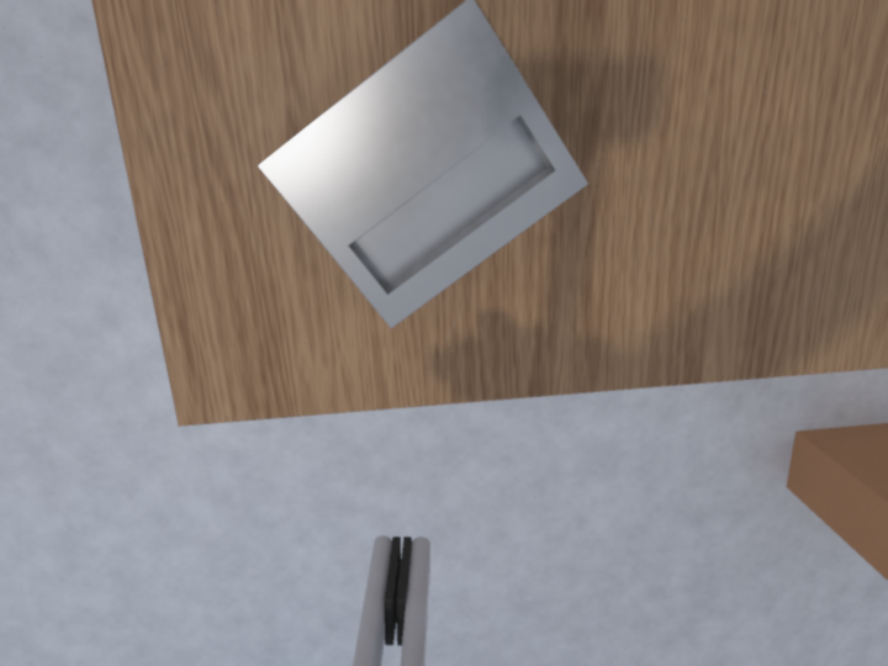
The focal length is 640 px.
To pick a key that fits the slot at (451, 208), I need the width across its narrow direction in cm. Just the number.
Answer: 3.6
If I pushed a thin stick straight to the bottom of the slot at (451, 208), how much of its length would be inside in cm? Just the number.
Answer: 1.8
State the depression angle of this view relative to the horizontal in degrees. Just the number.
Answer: 70
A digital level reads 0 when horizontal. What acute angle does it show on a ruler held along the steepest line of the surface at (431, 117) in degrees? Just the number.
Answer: 0
